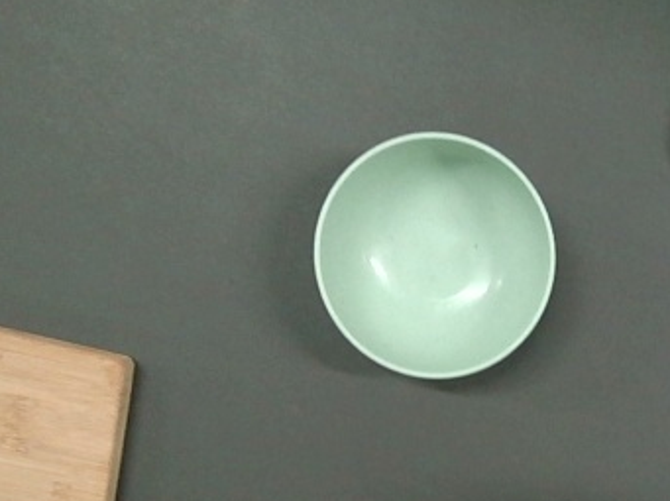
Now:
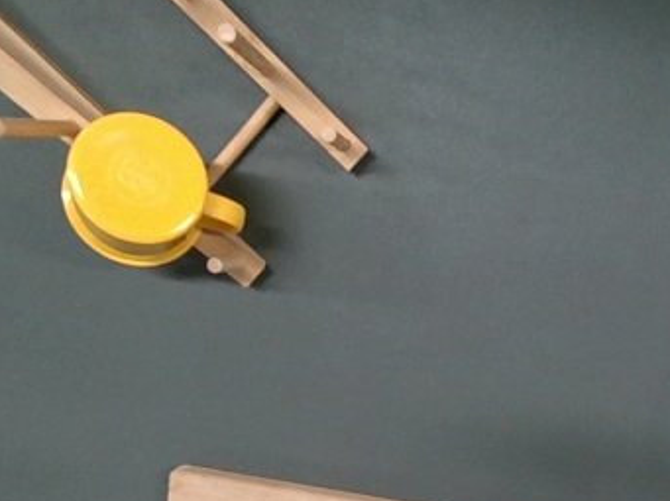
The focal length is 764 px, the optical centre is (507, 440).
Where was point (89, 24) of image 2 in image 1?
out of view
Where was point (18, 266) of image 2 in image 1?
out of view
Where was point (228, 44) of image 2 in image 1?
out of view
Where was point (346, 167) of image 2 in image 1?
out of view
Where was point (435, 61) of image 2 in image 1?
out of view
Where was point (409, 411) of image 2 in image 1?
out of view
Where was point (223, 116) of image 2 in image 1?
out of view
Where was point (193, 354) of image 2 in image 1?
out of view
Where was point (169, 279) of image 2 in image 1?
out of view
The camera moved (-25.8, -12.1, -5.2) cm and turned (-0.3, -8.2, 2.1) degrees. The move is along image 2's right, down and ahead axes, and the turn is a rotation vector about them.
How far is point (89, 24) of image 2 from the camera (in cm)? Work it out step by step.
Same point in image 1: out of view, so can't triangulate
Depth: about 46.7 cm
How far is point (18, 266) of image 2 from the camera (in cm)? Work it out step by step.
Same point in image 1: out of view, so can't triangulate
Depth: about 50.4 cm
